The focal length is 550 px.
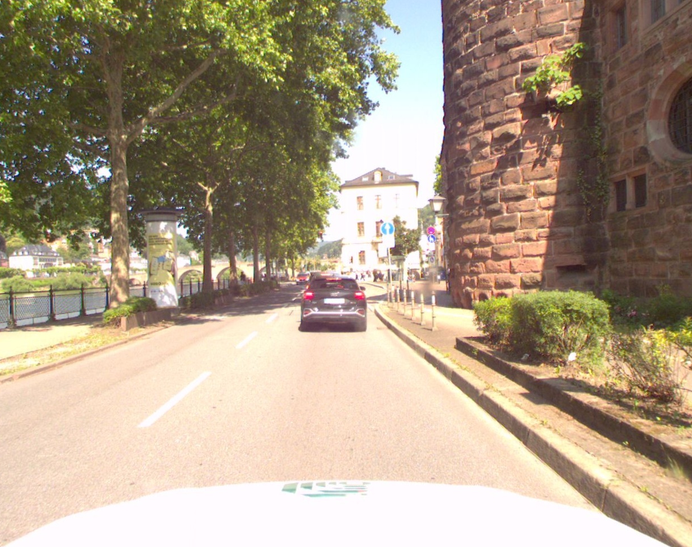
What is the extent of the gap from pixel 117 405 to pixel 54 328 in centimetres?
1165

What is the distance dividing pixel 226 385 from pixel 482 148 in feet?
39.8

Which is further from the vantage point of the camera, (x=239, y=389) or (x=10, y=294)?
(x=10, y=294)

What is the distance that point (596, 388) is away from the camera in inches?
212

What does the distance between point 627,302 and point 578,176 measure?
4022 millimetres

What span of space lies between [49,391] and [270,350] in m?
4.33

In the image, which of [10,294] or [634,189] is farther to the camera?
[10,294]

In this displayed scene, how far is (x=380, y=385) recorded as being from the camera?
24.6 ft

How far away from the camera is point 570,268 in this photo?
16.1 m

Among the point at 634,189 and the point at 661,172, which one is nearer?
the point at 661,172

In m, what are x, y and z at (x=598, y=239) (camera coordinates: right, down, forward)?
(6.77, -0.91, 15.16)

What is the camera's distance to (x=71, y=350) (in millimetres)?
12452

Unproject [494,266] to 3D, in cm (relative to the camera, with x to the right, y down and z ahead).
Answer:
(440, -21, 1662)

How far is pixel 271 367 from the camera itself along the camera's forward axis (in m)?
9.02

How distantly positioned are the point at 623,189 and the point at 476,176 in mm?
4089

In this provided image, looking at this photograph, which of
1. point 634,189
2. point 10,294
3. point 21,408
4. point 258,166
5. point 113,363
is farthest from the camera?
point 258,166

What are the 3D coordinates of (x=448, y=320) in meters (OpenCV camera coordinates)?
(2.63, 1.22, 14.42)

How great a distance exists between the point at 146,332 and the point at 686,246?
13872 millimetres

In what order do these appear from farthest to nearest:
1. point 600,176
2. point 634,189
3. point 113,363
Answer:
point 600,176 > point 634,189 > point 113,363

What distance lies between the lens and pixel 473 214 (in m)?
17.2

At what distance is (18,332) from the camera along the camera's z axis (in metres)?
15.5

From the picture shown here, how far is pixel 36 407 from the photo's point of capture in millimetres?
6839

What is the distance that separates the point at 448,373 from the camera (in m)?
8.03
